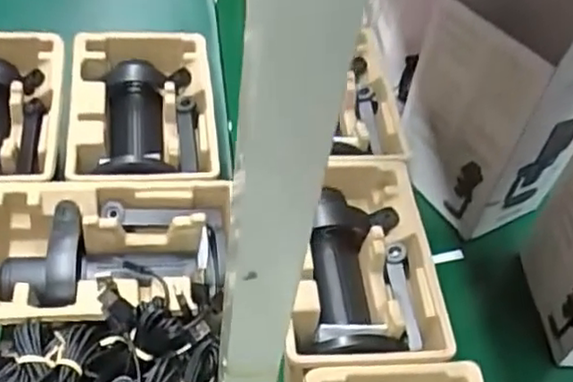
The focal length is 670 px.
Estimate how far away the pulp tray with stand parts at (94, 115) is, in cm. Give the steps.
Opposite edges: (69, 106), (214, 106)
True size ≈ 15.5 cm
Size in the image = 214 - 69 = 145 px
Distance = focal length · true size / size in the image = 670 · 15.5 / 145 = 71.6 cm
